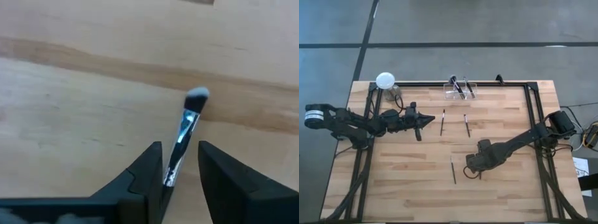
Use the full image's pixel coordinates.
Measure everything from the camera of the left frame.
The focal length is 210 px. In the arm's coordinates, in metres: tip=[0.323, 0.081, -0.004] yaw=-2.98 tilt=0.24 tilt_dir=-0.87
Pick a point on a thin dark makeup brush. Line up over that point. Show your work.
Thin dark makeup brush: at (185, 127)
Spot straight below the gripper: (184, 147)
Error right in the image ≈ 0.001 m
Error up in the image ≈ 0.011 m
Image right, in the arm's axes = (cos(yaw), sin(yaw)) = (cos(-2.98), sin(-2.98)) = (-0.987, -0.161)
Image up, in the arm's axes = (-sin(yaw), cos(yaw)) = (0.161, -0.987)
Move = error right × image right + error up × image up = 0.001 × (-0.987, -0.161) + 0.011 × (0.161, -0.987) = (0.001, -0.011) m
New position = tip + move = (0.323, 0.081) + (0.001, -0.011) = (0.324, 0.070) m
Length of the move = √(0.001² + (-0.011)²) = 0.011 m
Already lined up (within 0.02 m)? 0.011 < 0.02, so yes
